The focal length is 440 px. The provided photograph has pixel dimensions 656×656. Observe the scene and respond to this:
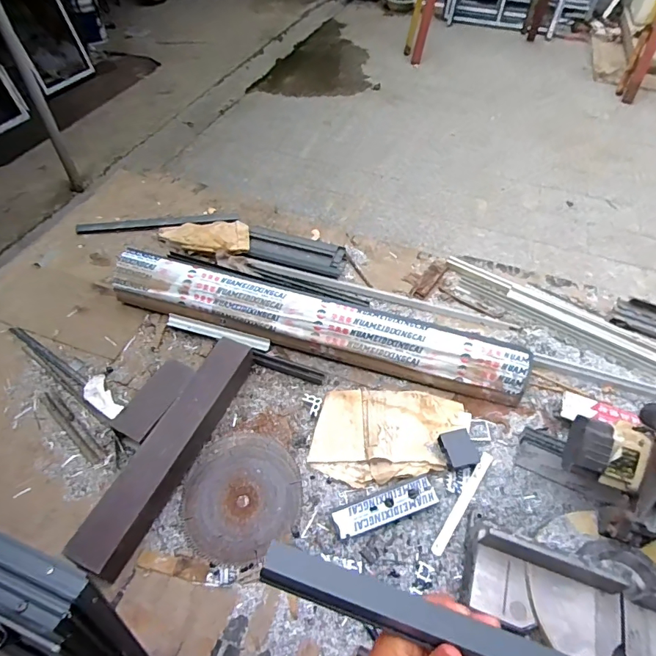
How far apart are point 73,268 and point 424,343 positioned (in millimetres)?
996

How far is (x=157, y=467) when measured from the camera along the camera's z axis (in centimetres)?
83.4

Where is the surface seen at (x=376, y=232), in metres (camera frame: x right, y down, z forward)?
(0.274, -0.542, 2.510)

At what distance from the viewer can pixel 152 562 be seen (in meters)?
0.81

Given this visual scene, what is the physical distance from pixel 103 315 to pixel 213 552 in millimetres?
665

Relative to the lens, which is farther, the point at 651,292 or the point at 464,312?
the point at 651,292

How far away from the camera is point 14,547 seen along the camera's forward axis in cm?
44.1

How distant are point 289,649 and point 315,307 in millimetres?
676

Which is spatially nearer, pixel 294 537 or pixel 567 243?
pixel 294 537

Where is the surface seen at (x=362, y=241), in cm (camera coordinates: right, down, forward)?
(10.7, -26.9, 137.4)

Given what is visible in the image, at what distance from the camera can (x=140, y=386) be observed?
1042 millimetres

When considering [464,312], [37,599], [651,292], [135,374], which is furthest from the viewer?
[651,292]

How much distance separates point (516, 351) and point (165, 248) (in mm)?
1025

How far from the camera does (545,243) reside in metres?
2.52

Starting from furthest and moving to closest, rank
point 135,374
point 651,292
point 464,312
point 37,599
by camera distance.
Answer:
point 651,292
point 464,312
point 135,374
point 37,599

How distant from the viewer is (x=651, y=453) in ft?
2.39

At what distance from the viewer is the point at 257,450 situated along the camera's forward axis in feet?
3.17

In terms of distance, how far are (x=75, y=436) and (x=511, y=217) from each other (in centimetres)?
244.3

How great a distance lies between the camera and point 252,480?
92.8 centimetres

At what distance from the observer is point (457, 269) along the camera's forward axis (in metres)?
1.28

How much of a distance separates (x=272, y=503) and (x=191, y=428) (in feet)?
0.75

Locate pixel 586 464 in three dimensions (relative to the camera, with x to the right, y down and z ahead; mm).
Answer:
(447, 235, 760)
